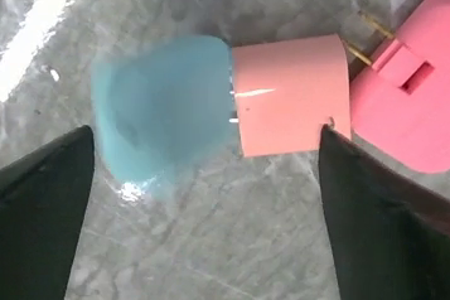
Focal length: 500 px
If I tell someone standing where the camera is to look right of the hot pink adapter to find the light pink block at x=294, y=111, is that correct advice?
No
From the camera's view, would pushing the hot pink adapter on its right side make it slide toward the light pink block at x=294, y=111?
Yes
